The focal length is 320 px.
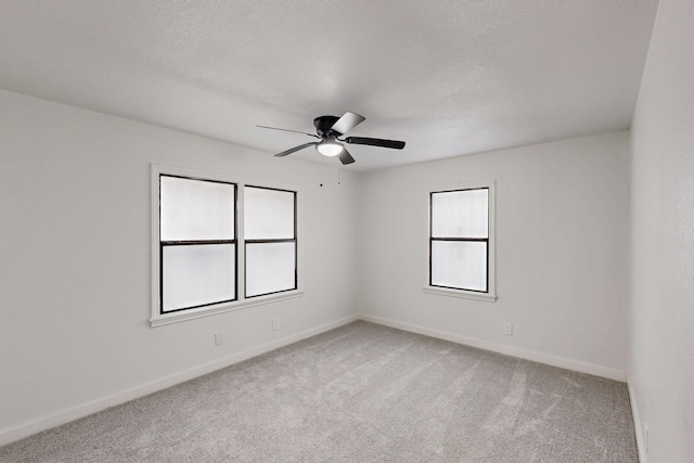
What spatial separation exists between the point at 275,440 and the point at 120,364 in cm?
164

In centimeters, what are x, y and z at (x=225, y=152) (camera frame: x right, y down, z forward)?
(-140, -91, 369)

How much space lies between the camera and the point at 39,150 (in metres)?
2.50

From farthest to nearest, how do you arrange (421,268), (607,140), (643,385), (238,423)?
(421,268) → (607,140) → (238,423) → (643,385)

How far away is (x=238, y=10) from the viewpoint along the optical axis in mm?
1501

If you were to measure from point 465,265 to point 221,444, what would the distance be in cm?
345

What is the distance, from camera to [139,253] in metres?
3.04

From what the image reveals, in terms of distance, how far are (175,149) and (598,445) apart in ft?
14.3

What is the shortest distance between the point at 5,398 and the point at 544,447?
12.8 feet

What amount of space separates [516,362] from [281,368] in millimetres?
2694

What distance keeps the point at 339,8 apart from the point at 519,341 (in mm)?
3972

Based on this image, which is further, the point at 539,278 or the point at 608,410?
the point at 539,278

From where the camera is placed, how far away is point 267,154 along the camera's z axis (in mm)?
4133

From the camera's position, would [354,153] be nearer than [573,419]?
No

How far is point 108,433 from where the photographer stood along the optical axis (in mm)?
2441

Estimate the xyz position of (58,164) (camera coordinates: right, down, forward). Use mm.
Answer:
(-2320, -540, 2578)

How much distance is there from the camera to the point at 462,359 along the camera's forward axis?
3.81m

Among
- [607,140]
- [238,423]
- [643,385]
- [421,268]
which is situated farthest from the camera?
[421,268]

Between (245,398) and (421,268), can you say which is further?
(421,268)

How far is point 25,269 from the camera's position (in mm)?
2441

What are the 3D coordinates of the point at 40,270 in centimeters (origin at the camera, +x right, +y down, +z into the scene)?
(-239, 30, 250)

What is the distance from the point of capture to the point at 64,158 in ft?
8.56

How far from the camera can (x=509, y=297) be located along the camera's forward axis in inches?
156
